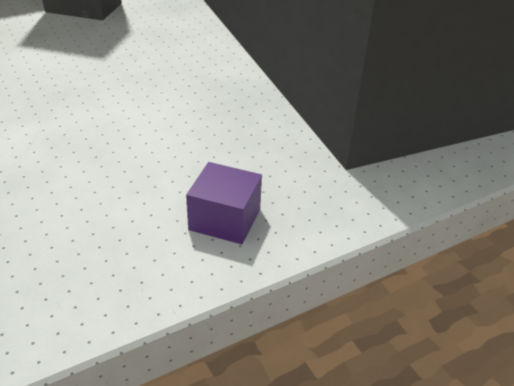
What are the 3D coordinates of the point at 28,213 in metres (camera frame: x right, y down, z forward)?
(-0.111, 0.010, 0.280)

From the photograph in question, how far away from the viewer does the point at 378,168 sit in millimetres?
317

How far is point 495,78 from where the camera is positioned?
0.315m

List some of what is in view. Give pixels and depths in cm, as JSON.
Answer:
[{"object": "block", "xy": [224, 202], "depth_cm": 25.7}]

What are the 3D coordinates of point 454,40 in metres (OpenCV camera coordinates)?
(0.099, -0.076, 0.286)

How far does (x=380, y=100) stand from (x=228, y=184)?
9.1 centimetres

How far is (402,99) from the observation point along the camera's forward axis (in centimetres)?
29.7

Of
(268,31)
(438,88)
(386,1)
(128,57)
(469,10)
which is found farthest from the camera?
(128,57)

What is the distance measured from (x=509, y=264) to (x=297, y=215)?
0.995 meters

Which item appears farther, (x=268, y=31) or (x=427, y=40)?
(x=268, y=31)

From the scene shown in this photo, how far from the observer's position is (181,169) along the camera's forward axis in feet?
1.017

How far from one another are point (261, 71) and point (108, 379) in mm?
238

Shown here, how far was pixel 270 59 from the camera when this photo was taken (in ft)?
1.244

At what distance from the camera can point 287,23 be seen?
34.1cm

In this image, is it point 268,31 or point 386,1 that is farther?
point 268,31

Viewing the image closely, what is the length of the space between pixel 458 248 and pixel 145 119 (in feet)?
3.190

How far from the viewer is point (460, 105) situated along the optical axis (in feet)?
1.043

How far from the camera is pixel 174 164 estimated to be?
313mm
